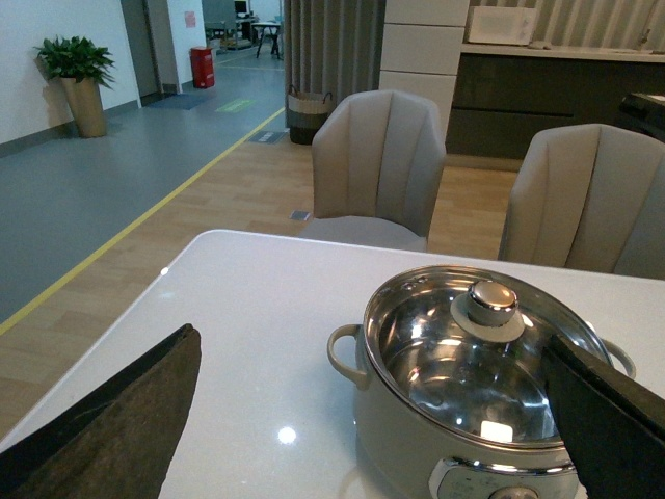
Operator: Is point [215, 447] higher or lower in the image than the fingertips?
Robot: Lower
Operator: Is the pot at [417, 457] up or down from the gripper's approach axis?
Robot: Down
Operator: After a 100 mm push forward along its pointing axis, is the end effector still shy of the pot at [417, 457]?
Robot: Yes
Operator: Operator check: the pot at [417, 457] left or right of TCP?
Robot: Right
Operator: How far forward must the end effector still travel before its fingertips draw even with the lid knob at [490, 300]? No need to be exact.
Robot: 230 mm
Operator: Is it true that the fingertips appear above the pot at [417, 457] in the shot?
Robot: Yes
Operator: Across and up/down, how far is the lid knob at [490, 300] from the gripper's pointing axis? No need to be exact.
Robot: 137 mm to the right, 155 mm down
